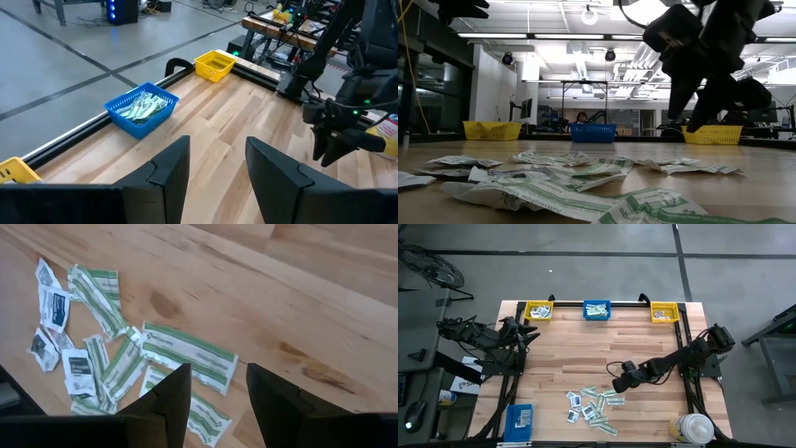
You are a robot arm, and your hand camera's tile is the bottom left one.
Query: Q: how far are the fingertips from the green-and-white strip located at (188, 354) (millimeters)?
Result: 62 mm.
